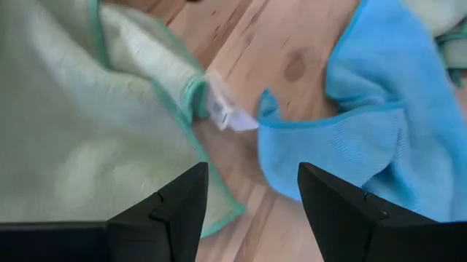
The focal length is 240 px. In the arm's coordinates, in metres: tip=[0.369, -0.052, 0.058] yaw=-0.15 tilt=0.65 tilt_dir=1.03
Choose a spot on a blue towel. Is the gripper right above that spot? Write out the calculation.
Blue towel: at (390, 145)
Going straight down, the gripper lands at: (223, 181)
Offset right in the picture ≈ 0.118 m
Offset up in the picture ≈ 0.025 m
Picture right, in the arm's axes = (cos(yaw), sin(yaw)) = (cos(-0.15), sin(-0.15)) = (0.989, -0.149)
Picture up, in the arm's axes = (-sin(yaw), cos(yaw)) = (0.149, 0.989)
Move = offset right · picture right + offset up · picture up = 0.118 · (0.989, -0.149) + 0.025 · (0.149, 0.989) = (0.120, 0.007) m
New position = tip + move = (0.369, -0.052) + (0.120, 0.007) = (0.489, -0.045) m
Length of the move = √(0.120² + 0.007²) = 0.120 m
Lined up (within 0.02 m)? 0.120 ≥ 0.02, so no
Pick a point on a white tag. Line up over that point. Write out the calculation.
White tag: at (229, 115)
Going straight down, the gripper lands at: (223, 181)
Offset right in the picture ≈ -0.001 m
Offset up in the picture ≈ 0.043 m
Picture right, in the arm's axes = (cos(yaw), sin(yaw)) = (cos(-0.15), sin(-0.15)) = (0.989, -0.149)
Picture up, in the arm's axes = (-sin(yaw), cos(yaw)) = (0.149, 0.989)
Move = offset right · picture right + offset up · picture up = -0.001 · (0.989, -0.149) + 0.043 · (0.149, 0.989) = (0.005, 0.043) m
New position = tip + move = (0.369, -0.052) + (0.005, 0.043) = (0.374, -0.009) m
Length of the move = √(0.005² + 0.043²) = 0.043 m
Lined up before the move (within 0.02 m)? 0.043 ≥ 0.02, so no
